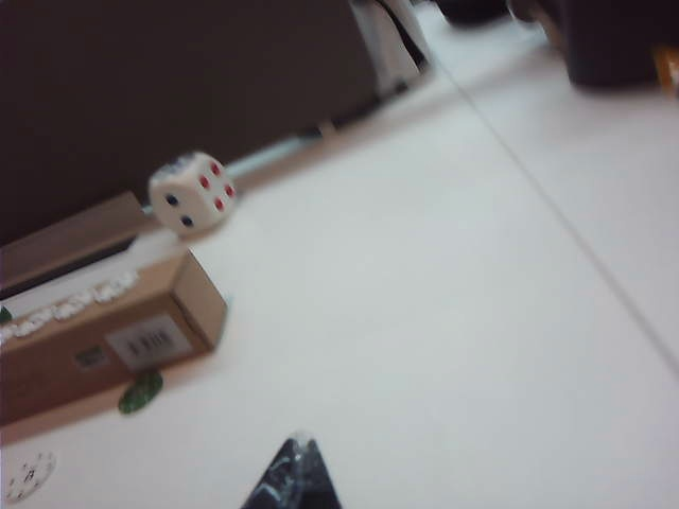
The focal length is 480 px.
**Against the white die, is the green chip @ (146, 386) down or up in the picture?**
down

**Down or up in the picture: which way must the box @ (166, 320) go to end up at the white die?**
up

**Does the white die measure narrower than 20 cm?**
yes

